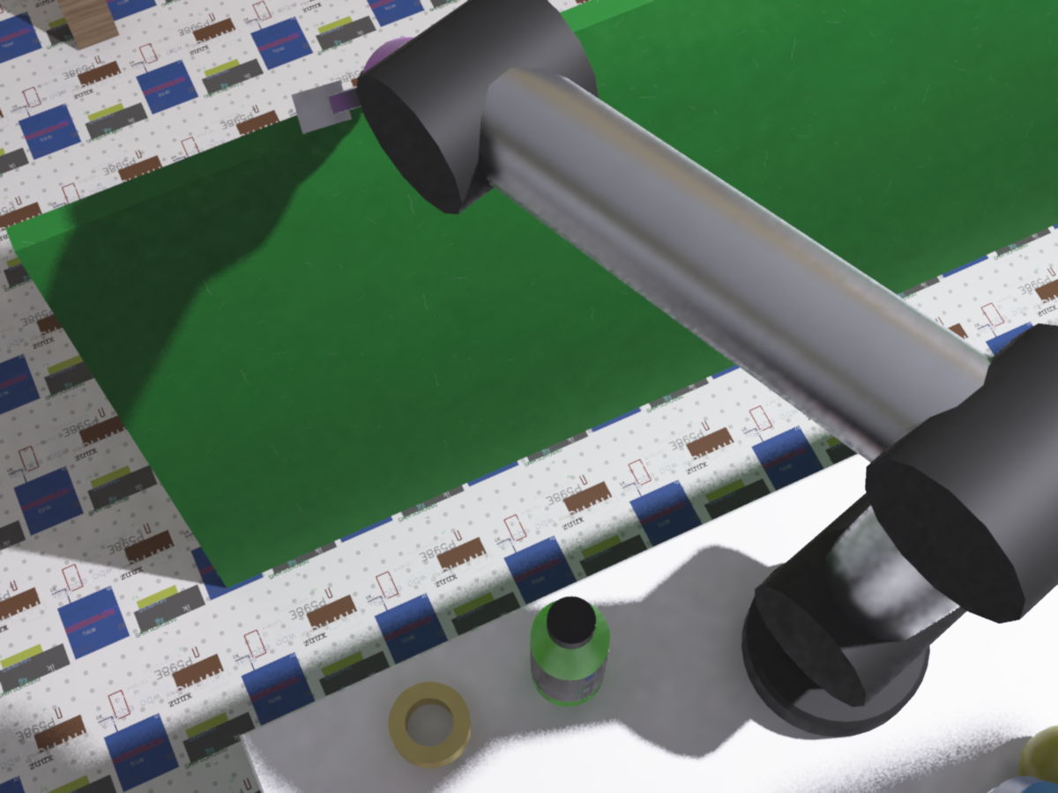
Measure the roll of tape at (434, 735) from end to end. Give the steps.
Real span ≈ 5.6 cm
Edge pixels: (414, 685), (446, 764)
Span in the image = √((446 − 414)² + (764 − 685)²) = 85 px
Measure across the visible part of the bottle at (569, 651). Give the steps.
Real span ≈ 4.8 cm
Edge pixels: (531, 651), (607, 651)
Span in the image = 607 − 531 = 76 px
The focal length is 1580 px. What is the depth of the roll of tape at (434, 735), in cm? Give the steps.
Depth = focal length × real span / span in the image = 1580 × 5.6 / 85 = 104.1 cm
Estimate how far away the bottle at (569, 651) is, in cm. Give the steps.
Depth = focal length × real span / span in the image = 1580 × 4.8 / 76 = 99.8 cm
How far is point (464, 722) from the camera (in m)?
1.043
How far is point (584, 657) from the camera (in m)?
0.975
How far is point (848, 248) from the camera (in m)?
1.744
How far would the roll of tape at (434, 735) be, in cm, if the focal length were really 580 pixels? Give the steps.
Depth = focal length × real span / span in the image = 580 × 5.6 / 85 = 38.2 cm
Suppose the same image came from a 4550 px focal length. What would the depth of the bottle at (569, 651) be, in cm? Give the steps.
Depth = focal length × real span / span in the image = 4550 × 4.8 / 76 = 287.4 cm
